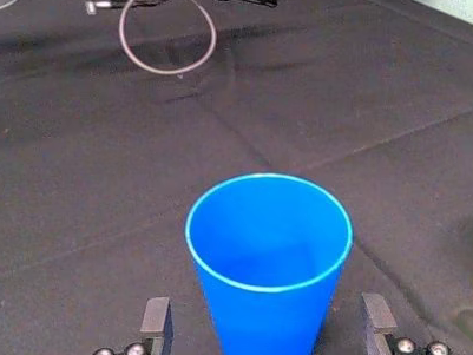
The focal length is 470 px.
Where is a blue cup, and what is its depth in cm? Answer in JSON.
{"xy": [269, 236], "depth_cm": 22.0}
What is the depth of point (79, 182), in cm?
33.8
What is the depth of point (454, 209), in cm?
30.1
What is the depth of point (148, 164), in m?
0.351
